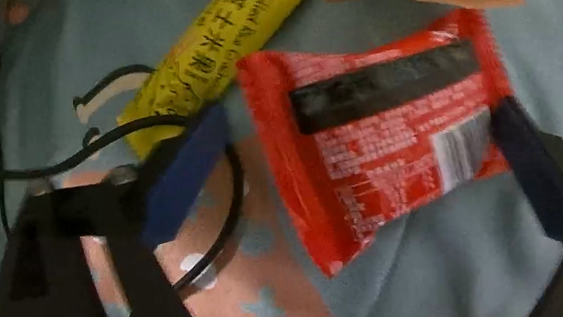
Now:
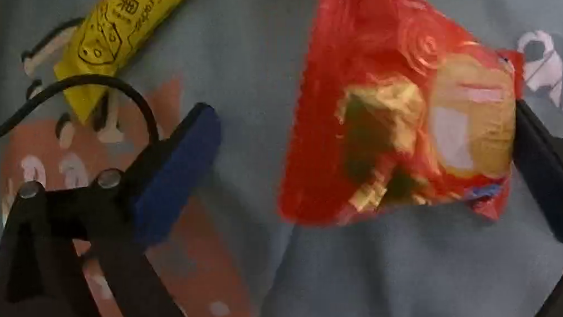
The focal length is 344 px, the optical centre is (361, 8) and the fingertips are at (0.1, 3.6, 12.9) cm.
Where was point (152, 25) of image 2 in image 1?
[228, 81]
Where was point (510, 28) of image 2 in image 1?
out of view
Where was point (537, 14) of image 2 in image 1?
out of view
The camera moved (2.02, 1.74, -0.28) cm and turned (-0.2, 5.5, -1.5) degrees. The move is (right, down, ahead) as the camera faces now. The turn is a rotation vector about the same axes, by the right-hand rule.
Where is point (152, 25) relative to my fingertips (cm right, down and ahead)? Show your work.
Same point in image 1: (228, 81)
Lens distortion: noticeable, but triangulation still works here
With the camera's turn undone = (228, 81) rotated by (0.2, -5.5, 1.5) degrees = (187, 79)
Disparity in y = 79 - 25 = 54 px
Pixels from centre = 79 - 8 = 71 px
Depth = (focal length * move down - pixels from centre * move ahead) / disparity = (344 * 1.74 - 71 * (-0.28)) / 54 = (598.56 - (-19.88)) / 54 = 618.44 / 54 = 11.5 cm
Right of the camera: about -8.1 cm
Down from the camera: about 0.7 cm
Offset = (right, down, depth) - fingertips = (-8.1, 0.7, 11.5) - (0.1, 3.6, 12.9) = (-8.2, -2.9, -1.4) cm
Is that point where the fingertips would close? no
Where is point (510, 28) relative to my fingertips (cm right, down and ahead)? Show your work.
Same point in image 1: out of view, so can't triangulate
Estimated depth: about 12.5 cm
Right of the camera: about 5.8 cm
Down from the camera: about 0.8 cm
Offset = (right, down, depth) - fingertips = (5.8, 0.8, 12.5) - (0.1, 3.6, 12.9) = (5.7, -2.8, -0.4) cm
Is that point where the fingertips would close? no
